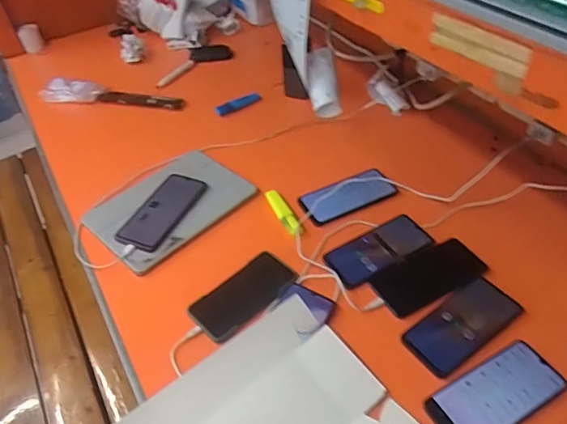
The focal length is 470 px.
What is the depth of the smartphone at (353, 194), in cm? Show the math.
Opposite edges: (311, 218), (393, 186)
True span across the view ≈ 15.2 cm
Span in pixels = √((393 - 311)² + (218 - 186)²) = 88 px
Depth = focal length × true span / span in pixels = 470 × 15.2 / 88 = 81.2 cm
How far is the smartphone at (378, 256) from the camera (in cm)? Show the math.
Opposite edges: (336, 273), (420, 226)
True span across the view ≈ 14.6 cm
Span in pixels = √((420 - 336)² + (273 - 226)²) = 96 px
Depth = focal length × true span / span in pixels = 470 × 14.6 / 96 = 71.5 cm
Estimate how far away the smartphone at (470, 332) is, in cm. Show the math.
Opposite edges: (419, 360), (501, 291)
True span across the view ≈ 14.3 cm
Span in pixels = √((501 - 419)² + (360 - 291)²) = 107 px
Depth = focal length × true span / span in pixels = 470 × 14.3 / 107 = 62.8 cm
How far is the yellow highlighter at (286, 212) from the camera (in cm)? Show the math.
Opposite edges: (267, 190), (298, 234)
True span across the view ≈ 8.9 cm
Span in pixels = √((298 - 267)² + (234 - 190)²) = 54 px
Depth = focal length × true span / span in pixels = 470 × 8.9 / 54 = 77.5 cm
